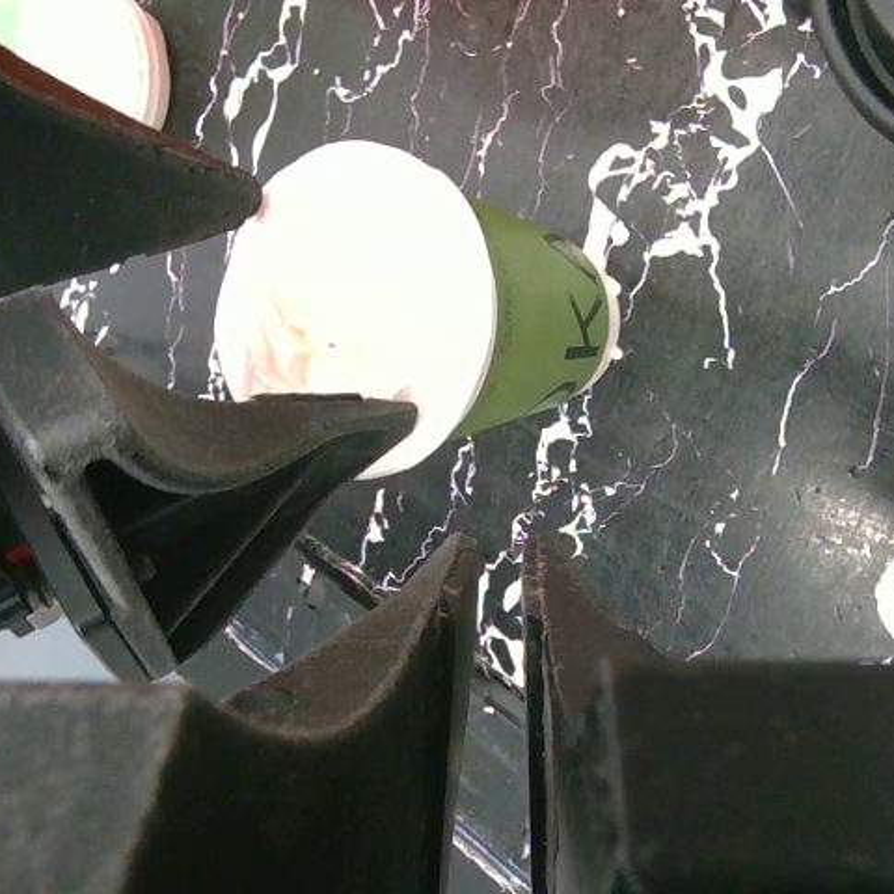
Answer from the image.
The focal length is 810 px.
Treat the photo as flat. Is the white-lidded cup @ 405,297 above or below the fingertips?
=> Above.
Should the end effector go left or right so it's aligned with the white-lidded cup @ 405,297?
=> Left.
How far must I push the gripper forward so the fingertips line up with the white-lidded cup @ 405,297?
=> ~78 millimeters.
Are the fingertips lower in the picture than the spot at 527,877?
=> No.
